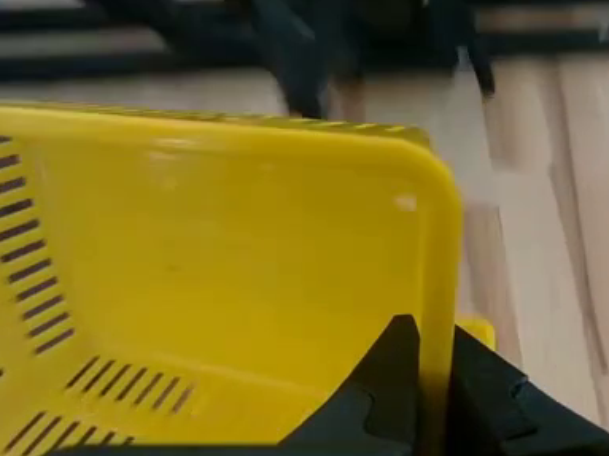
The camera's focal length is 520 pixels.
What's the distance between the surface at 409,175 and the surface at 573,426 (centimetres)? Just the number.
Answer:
3.9
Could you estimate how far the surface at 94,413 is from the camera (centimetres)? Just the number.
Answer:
17.8
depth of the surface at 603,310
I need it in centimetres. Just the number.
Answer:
31.6
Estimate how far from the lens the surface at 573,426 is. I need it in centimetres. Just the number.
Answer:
5.7
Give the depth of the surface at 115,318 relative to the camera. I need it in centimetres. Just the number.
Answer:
19.6
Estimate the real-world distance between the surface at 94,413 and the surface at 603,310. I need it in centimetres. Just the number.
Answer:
30.0
